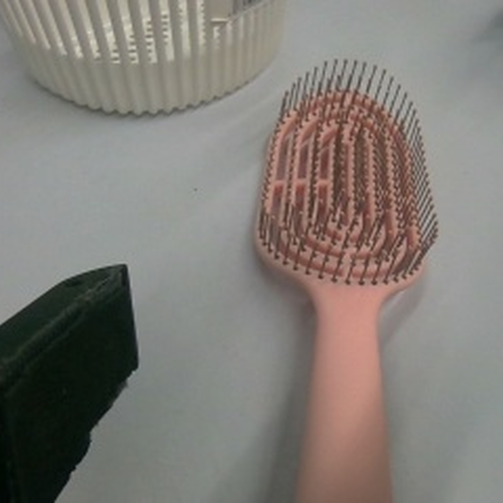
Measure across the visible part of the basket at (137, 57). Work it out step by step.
Real size ≈ 12.9 cm
Edges: (19, 56), (273, 56)
Apparent size = 273 - 19 = 254 px
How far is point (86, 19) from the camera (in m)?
0.19
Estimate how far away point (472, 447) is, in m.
0.16
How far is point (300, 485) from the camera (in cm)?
12.2
